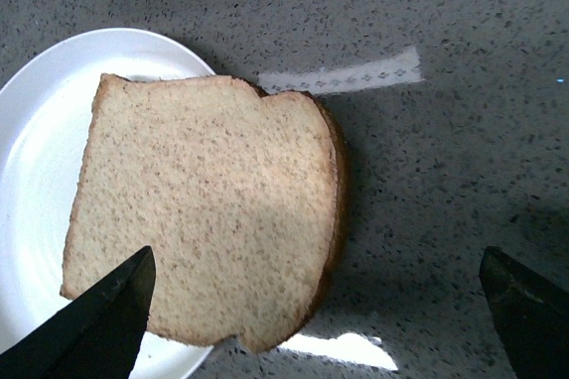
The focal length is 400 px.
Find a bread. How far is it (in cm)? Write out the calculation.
Pixel: (210, 213)
Opposite edges: (184, 342), (237, 79)
Apparent size = sqrt((237 - 184)^2 + (342 - 79)^2) = 268 px
Physical size ≈ 9.9 cm
Distance = focal length * physical size / apparent size = 400 * 9.9 / 268 = 14.8 cm
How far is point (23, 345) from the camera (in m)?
0.066
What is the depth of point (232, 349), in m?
0.173
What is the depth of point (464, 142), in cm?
15.4
